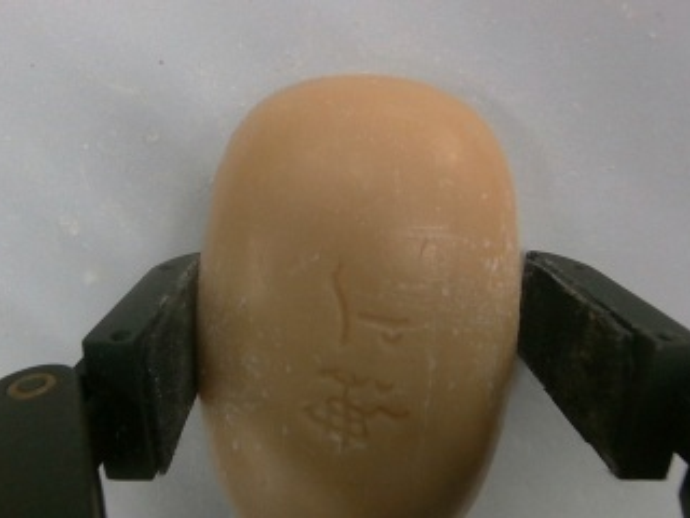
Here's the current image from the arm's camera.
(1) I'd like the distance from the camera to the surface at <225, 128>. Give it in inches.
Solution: Roughly 3.7in.
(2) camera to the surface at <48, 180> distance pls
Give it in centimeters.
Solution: It's roughly 9.5cm from the lens.
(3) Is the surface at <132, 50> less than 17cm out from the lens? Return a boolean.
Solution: true
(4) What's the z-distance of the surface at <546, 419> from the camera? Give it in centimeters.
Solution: Maybe 10.4cm.
